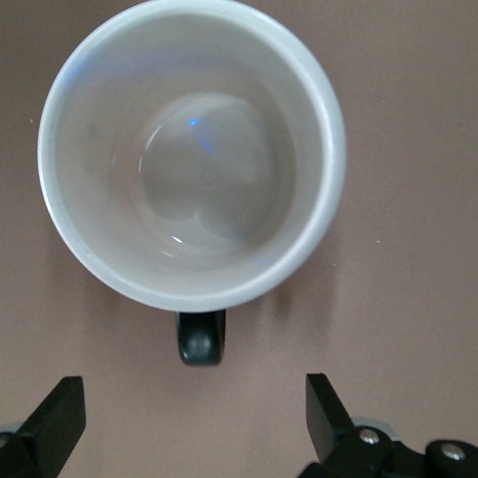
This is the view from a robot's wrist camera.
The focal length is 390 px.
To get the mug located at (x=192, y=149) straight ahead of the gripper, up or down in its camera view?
Move the hand up.
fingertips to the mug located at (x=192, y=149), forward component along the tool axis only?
Estimated 2.0 in.
